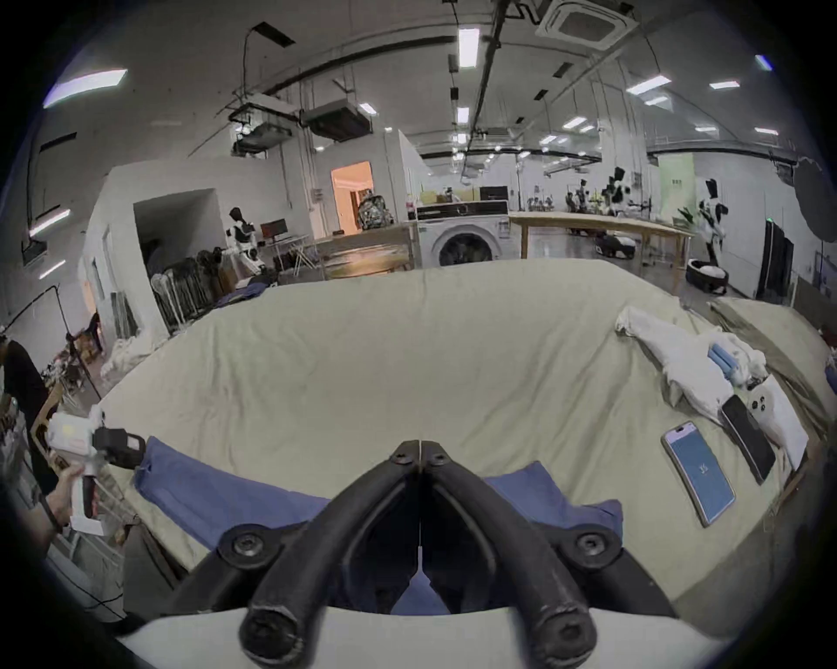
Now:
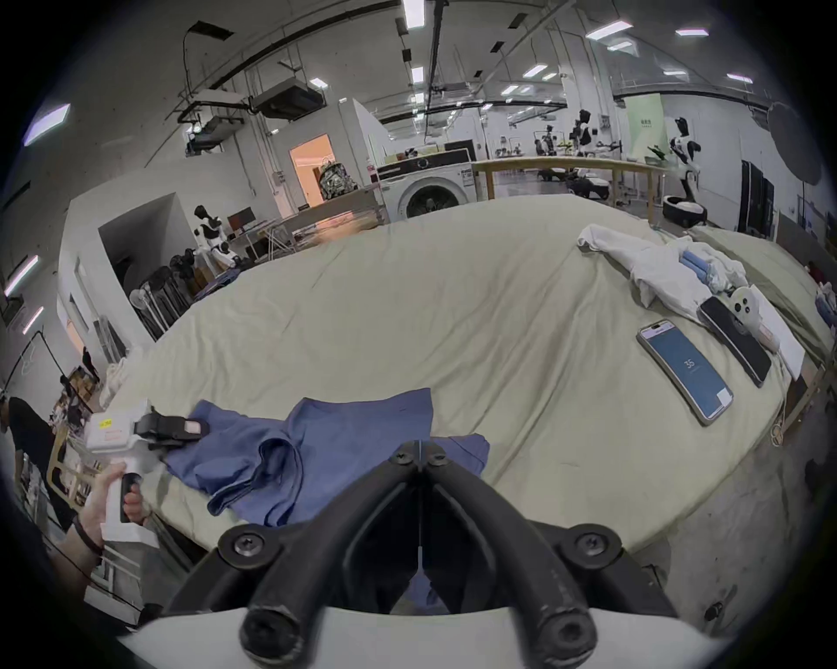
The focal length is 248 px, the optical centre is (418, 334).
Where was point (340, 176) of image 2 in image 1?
[379, 208]
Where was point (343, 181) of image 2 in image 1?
[381, 214]
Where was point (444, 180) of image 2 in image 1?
[481, 229]
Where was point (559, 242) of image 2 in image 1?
[597, 322]
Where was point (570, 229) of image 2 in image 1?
[608, 308]
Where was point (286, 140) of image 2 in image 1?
[329, 160]
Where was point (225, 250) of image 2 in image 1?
[253, 256]
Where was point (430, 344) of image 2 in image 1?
[467, 428]
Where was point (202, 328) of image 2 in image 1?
[220, 345]
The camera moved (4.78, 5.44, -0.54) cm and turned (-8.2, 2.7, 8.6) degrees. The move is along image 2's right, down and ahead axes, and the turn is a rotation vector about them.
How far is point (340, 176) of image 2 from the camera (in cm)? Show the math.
Same point in image 1: (379, 208)
Lens distortion: too large to triangulate
Depth ~ 150.8 cm
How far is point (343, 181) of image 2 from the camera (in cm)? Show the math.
Same point in image 1: (381, 214)
Lens distortion: too large to triangulate
Depth ~ 152.5 cm
